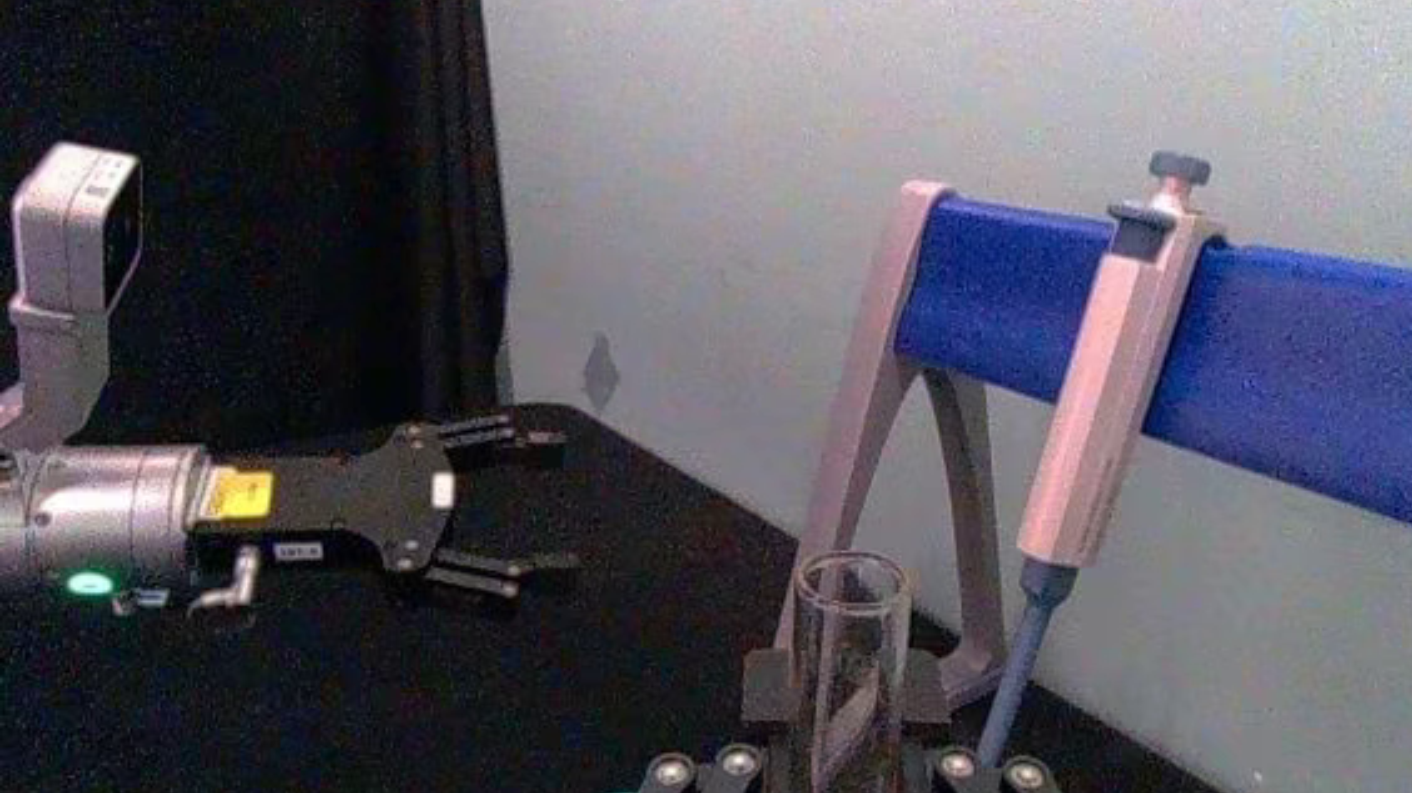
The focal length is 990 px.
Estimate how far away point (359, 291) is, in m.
1.022
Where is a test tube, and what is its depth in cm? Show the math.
Location: (842, 631)
Edges: (797, 715), (900, 715)
Size in pixels = 900 - 797 = 103 px
True size ~ 1.5 cm
Depth = focal length * true size / size in pixels = 990 * 1.5 / 103 = 14.4 cm
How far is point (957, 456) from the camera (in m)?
0.478
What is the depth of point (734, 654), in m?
0.557
